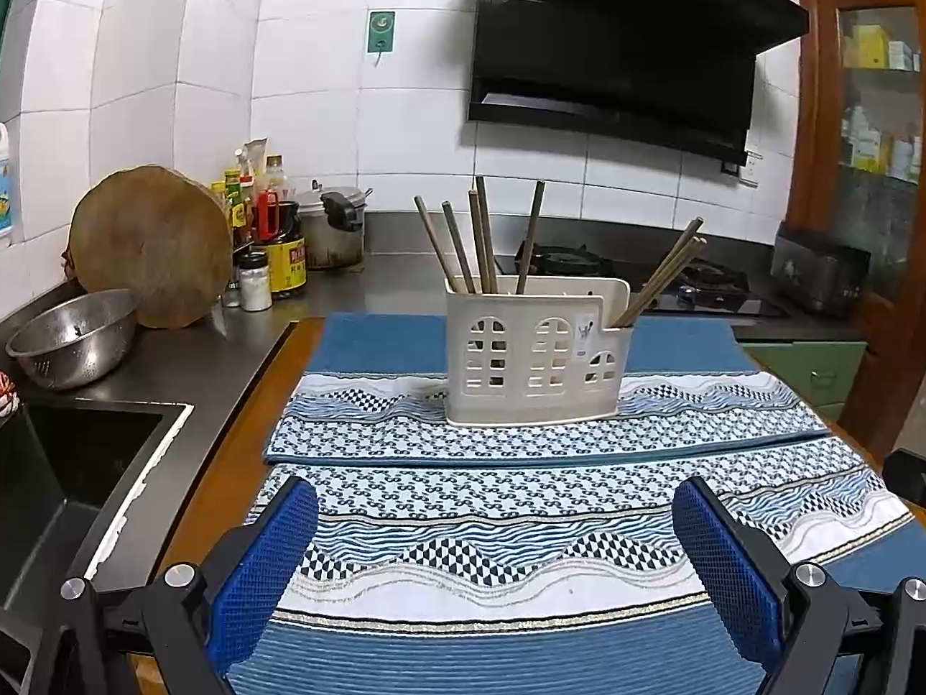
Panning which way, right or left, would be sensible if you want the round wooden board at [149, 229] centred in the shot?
left
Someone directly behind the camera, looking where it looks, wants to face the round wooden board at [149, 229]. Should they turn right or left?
left
